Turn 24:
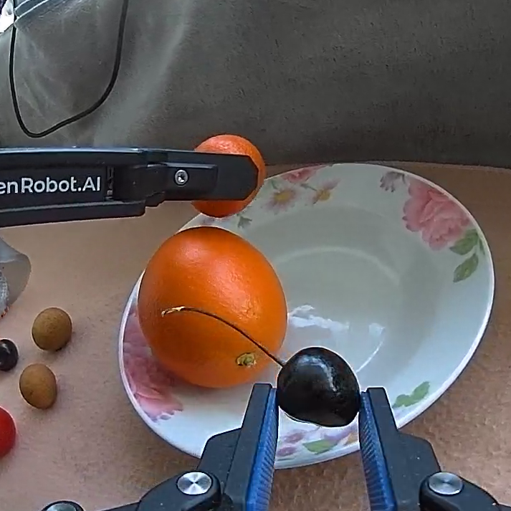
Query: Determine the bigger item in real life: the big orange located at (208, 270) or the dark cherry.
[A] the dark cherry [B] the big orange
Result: B
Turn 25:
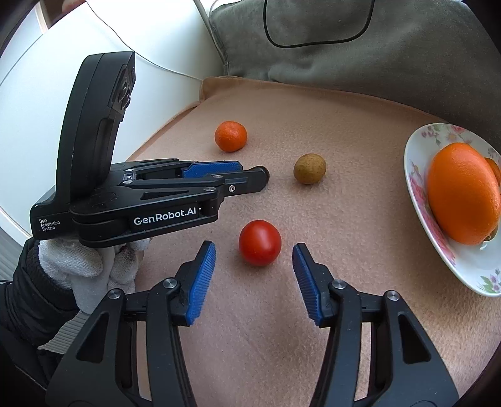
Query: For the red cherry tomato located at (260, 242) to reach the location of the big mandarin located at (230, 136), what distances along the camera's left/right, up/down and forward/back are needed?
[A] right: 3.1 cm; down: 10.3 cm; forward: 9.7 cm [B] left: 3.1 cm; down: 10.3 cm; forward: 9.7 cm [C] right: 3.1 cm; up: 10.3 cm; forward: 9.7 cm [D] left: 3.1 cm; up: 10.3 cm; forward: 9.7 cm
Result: D
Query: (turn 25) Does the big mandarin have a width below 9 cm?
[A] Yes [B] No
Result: A
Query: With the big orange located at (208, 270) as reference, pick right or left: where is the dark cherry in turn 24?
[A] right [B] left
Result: A
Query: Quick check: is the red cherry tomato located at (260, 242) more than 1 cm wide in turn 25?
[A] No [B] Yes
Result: B
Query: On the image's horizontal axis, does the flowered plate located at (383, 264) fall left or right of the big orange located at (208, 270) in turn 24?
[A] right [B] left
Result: A
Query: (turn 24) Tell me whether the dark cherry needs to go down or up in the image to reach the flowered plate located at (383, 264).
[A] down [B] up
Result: B
